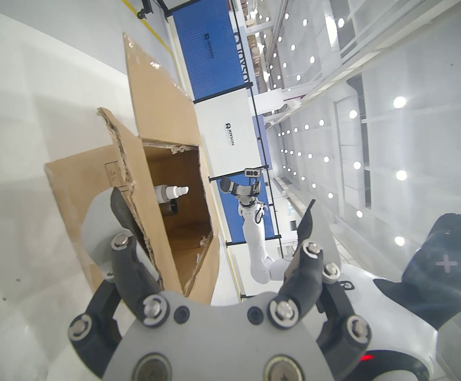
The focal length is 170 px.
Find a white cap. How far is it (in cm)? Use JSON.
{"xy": [173, 192], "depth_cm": 35.6}
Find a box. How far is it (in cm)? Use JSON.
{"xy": [181, 267], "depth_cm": 31.3}
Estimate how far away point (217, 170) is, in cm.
317.6
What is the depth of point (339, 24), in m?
3.76
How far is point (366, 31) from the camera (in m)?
3.18
